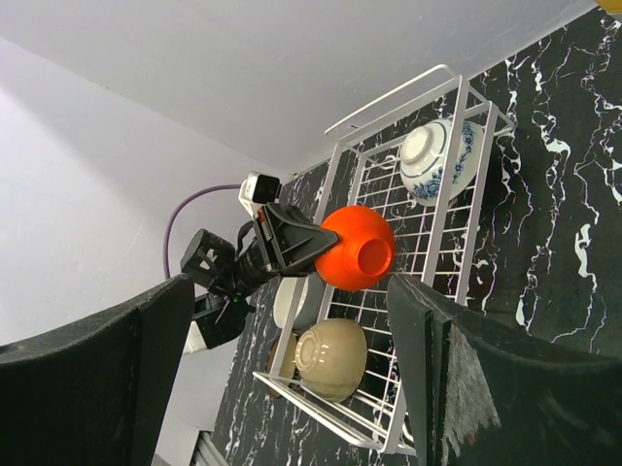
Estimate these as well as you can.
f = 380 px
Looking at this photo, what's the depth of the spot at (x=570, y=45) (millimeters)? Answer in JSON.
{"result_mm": 450}
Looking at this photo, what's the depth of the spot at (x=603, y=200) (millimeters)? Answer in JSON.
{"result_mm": 355}
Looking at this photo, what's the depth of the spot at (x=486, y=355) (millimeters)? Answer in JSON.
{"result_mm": 72}
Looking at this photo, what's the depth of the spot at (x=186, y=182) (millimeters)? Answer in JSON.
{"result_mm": 1005}
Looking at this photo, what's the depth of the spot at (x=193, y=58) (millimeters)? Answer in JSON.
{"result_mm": 749}
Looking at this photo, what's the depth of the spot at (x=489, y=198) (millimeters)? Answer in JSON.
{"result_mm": 471}
